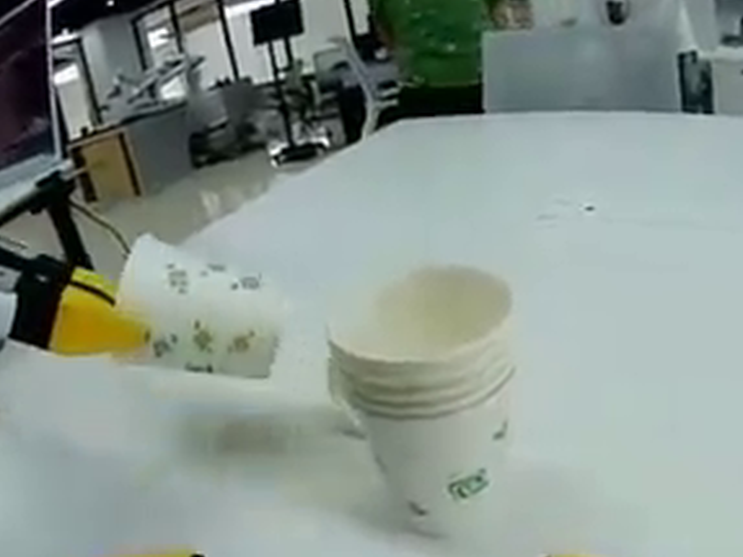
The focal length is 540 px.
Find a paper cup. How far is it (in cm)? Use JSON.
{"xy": [216, 319], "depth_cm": 25.3}
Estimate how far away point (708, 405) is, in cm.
26.4
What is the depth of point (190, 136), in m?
4.50
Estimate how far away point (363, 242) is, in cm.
57.5
